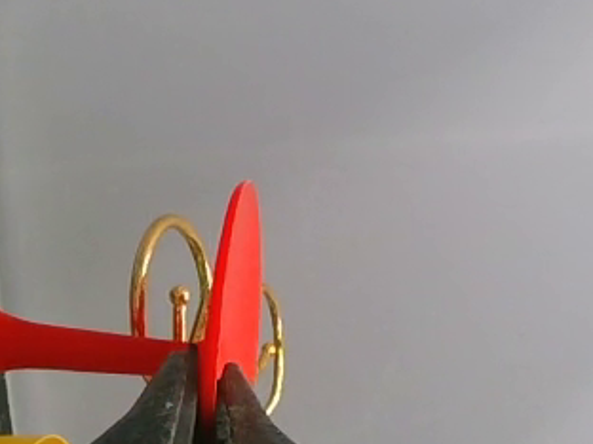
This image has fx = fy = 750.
Q: I need to know which is nearer the camera, the spot at pixel (181, 357) or the spot at pixel (71, 405).
1) the spot at pixel (71, 405)
2) the spot at pixel (181, 357)
A: 2
Q: I need to know which is nearer the camera, the spot at pixel (255, 414) or the spot at pixel (422, 48).
1) the spot at pixel (255, 414)
2) the spot at pixel (422, 48)
A: 1
Q: I need to know which is nearer the camera, the spot at pixel (251, 255) or the spot at pixel (384, 319).
1) the spot at pixel (384, 319)
2) the spot at pixel (251, 255)
A: 2
Q: Where along the depth axis is the spot at pixel (417, 205), counting from the camera?
1) 252.7 centimetres
2) 65.0 centimetres
3) 128.2 centimetres
A: 2
